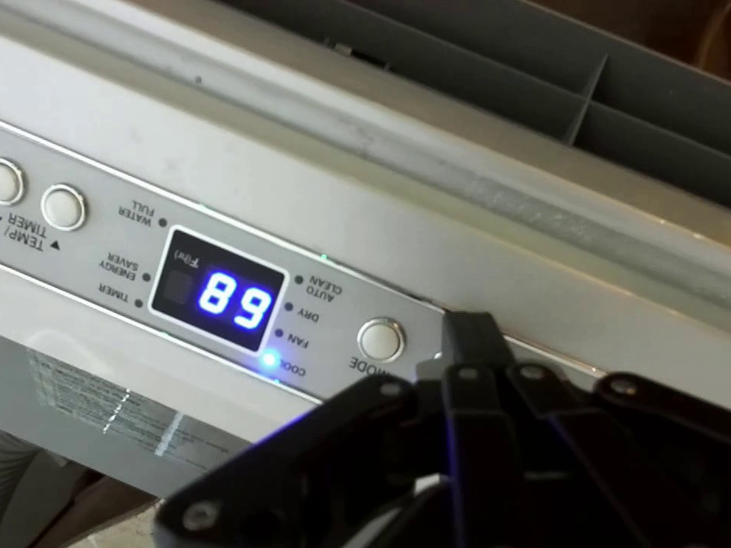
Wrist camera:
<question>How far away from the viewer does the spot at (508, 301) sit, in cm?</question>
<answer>About 17.7 centimetres.</answer>
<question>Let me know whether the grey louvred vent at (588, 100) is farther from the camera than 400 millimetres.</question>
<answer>No.</answer>
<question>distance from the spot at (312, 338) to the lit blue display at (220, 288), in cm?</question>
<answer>About 3.5 centimetres.</answer>
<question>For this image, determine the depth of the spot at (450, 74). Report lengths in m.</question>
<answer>About 0.228 metres.</answer>
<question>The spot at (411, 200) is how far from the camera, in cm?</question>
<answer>About 17.7 centimetres.</answer>
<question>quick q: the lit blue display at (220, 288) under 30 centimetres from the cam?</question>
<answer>Yes.</answer>
